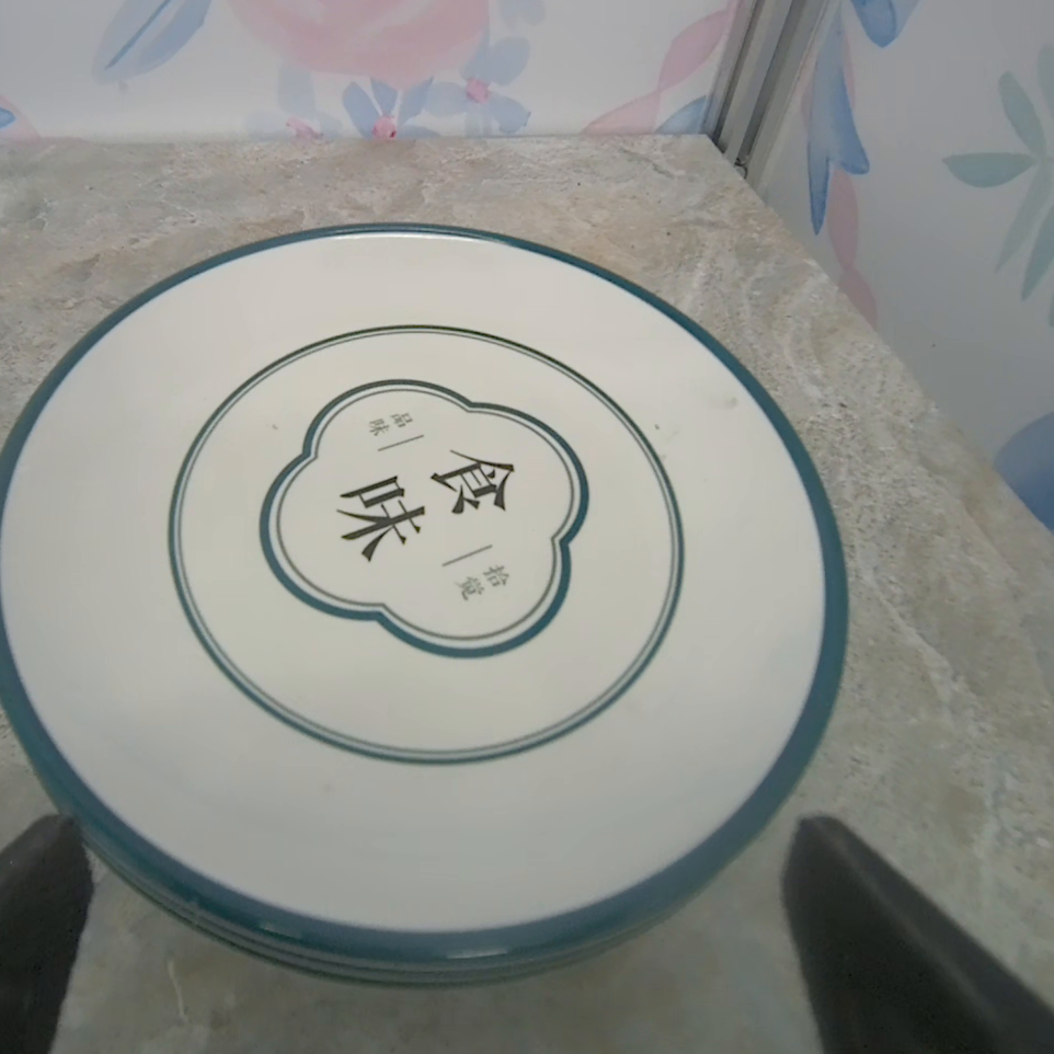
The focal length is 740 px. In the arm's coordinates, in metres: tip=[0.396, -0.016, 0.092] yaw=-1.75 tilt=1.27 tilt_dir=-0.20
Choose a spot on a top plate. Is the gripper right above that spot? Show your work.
Top plate: pixel (409, 576)
Going straight down, the gripper lands at: (415, 931)
Offset right in the image ~ -0.001 m
Offset up in the image ~ 0.075 m
Image right, in the arm's axes = (cos(yaw), sin(yaw)) = (cos(-1.75), sin(-1.75)) = (-0.178, -0.984)
Image up, in the arm's axes = (-sin(yaw), cos(yaw)) = (0.984, -0.178)
Move = offset right * image right + offset up * image up = -0.001 * (-0.178, -0.984) + 0.075 * (0.984, -0.178) = (0.074, -0.012) m
Goal = tip + move = (0.396, -0.016) + (0.074, -0.012) = (0.470, -0.028) m
Distance to move = sqrt(0.074**2 + (-0.012)**2) = 0.075 m
Lined up (within 0.02 m)? 0.075 >= 0.02, so no
